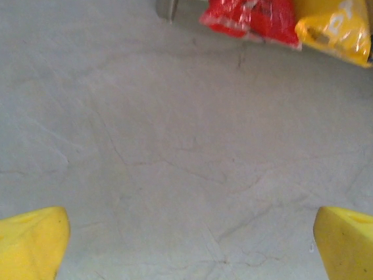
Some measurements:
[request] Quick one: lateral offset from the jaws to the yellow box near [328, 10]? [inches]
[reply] right 4in
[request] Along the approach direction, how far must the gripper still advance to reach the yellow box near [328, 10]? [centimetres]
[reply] around 16cm
